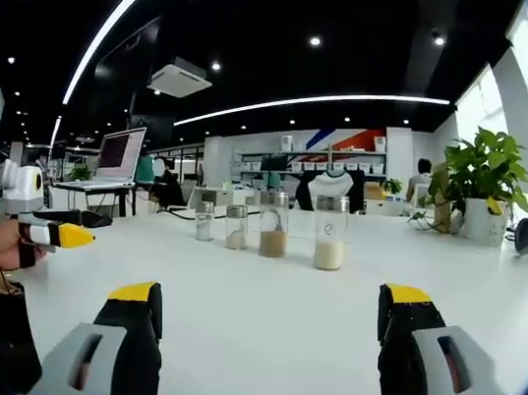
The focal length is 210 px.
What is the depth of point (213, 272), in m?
0.292
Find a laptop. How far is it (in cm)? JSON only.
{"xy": [120, 148], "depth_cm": 73.7}
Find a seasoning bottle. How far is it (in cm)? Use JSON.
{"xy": [332, 208], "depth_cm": 31.0}
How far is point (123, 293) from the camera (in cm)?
8.0
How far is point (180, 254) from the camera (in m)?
0.350
